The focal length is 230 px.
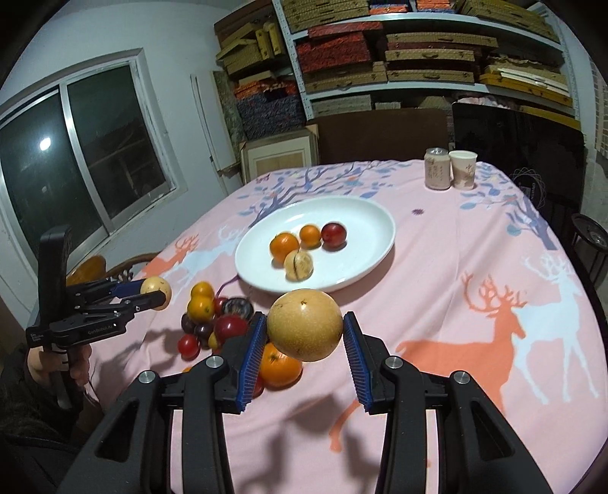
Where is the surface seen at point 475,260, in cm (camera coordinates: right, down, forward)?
(22.8, 0.2, 25.5)

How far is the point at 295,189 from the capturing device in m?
0.628

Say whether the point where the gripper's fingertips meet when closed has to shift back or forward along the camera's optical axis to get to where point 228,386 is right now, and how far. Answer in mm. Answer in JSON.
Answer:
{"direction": "back", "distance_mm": 65}

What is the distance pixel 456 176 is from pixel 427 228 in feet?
0.725

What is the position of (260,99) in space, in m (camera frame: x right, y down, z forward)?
(-0.351, -1.224, 1.467)

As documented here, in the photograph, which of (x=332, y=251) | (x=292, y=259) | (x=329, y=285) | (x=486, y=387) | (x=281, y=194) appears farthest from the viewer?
(x=281, y=194)

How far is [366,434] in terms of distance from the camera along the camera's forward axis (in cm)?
15.1

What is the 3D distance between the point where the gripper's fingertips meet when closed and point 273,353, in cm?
9.6

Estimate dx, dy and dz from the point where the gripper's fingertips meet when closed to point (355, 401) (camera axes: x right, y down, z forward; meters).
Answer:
(0.043, 0.088, 0.045)

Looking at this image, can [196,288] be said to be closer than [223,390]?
No

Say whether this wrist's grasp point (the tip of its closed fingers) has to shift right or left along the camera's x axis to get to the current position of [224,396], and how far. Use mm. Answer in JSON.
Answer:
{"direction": "left", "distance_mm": 26}

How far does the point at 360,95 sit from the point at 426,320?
1.465m

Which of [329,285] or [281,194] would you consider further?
[281,194]

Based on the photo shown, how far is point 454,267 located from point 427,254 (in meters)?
0.049

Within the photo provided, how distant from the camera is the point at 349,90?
1145 millimetres

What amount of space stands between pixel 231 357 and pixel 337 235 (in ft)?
0.942

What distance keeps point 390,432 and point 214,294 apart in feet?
1.089

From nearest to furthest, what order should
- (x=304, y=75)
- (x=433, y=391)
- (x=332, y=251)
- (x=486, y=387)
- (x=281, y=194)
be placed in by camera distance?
(x=433, y=391), (x=486, y=387), (x=332, y=251), (x=281, y=194), (x=304, y=75)

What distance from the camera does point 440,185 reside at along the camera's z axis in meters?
0.461

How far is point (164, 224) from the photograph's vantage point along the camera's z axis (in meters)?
1.305

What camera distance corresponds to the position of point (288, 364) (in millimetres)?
198

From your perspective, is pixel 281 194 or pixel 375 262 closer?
pixel 375 262

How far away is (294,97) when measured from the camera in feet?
4.487

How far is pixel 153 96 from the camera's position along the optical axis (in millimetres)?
991

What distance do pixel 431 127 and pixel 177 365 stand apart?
1.499m

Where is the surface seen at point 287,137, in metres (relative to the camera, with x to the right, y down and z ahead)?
(-0.130, -0.838, 1.457)

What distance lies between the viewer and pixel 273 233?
17.52 inches
